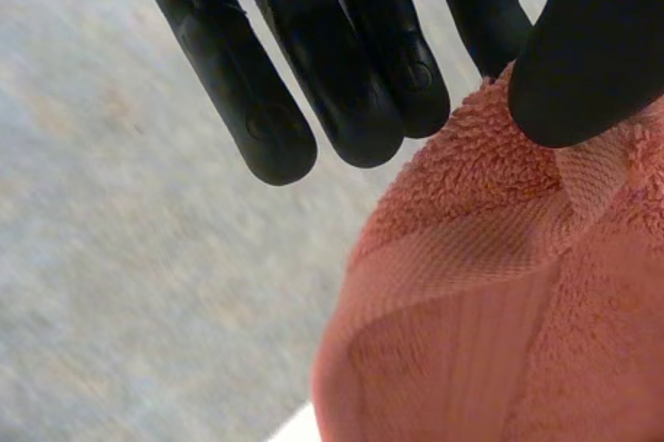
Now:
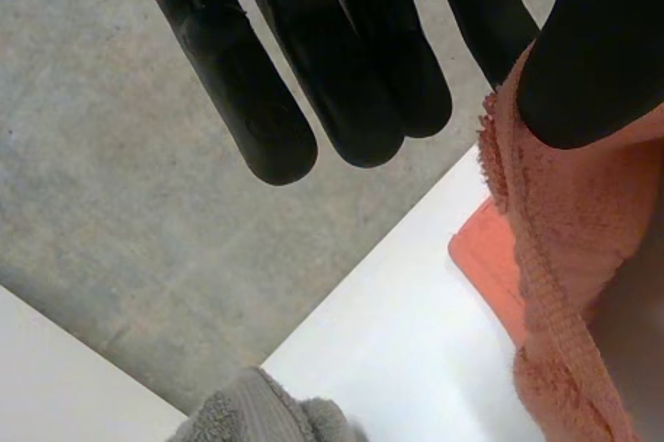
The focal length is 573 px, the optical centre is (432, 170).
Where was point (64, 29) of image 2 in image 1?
[62, 185]
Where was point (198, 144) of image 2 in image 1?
[171, 292]
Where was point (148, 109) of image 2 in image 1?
[130, 259]
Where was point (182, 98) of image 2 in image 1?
[162, 250]
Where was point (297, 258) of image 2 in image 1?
[250, 398]
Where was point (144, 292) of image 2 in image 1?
[98, 430]
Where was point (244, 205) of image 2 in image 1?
[207, 349]
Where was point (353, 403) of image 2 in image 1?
out of view
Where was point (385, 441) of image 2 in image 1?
out of view
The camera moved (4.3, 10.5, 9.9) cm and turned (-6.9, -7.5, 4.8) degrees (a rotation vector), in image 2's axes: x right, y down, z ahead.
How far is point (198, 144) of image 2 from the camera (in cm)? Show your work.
Same point in image 1: (171, 292)
Lens distortion: small
With the camera's turn undone = (171, 292) rotated by (6.9, 7.5, -4.8) degrees = (268, 234)
Disparity in y = 234 − 144 = 90 px
Pixels from centre = 234 − 170 = 64 px
Depth = (focal length × move down − pixels from centre × move ahead) / disparity = (573 × 10.5 − 64 × 9.9) / 90 = (6016.5 − 633.6) / 90 = 5382.9 / 90 = 59.8 cm
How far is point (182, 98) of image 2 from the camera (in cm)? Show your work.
Same point in image 1: (162, 250)
Lens distortion: small
With the camera's turn undone = (162, 250) rotated by (6.9, 7.5, -4.8) degrees = (255, 196)
Disparity in y = 196 − 98 = 98 px
Pixels from centre = 196 − 170 = 26 px
Depth = (focal length × move down − pixels from centre × move ahead) / disparity = (573 × 10.5 − 26 × 9.9) / 98 = (6016.5 − 257.4) / 98 = 5759.1 / 98 = 58.8 cm
